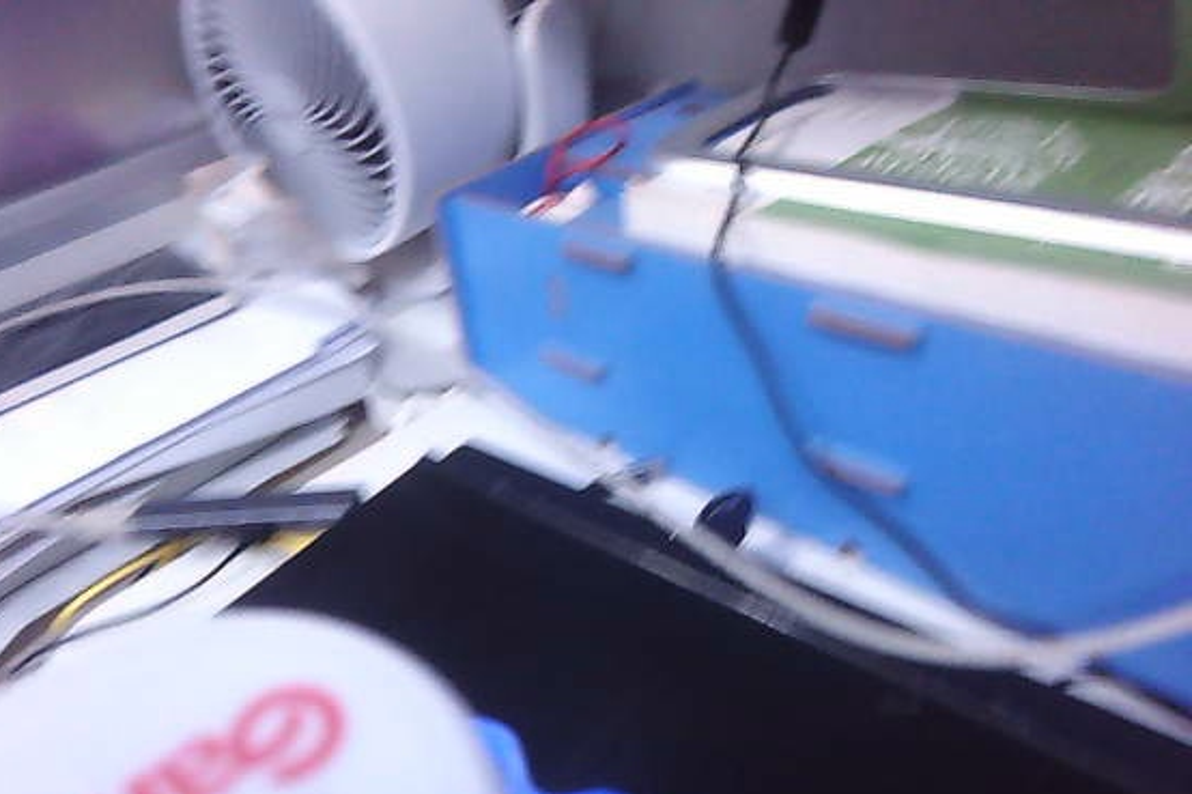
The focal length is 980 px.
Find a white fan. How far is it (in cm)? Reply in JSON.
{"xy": [371, 102], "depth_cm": 56.0}
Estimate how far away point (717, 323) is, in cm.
38.9
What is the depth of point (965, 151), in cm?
39.9
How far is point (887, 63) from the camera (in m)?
0.496
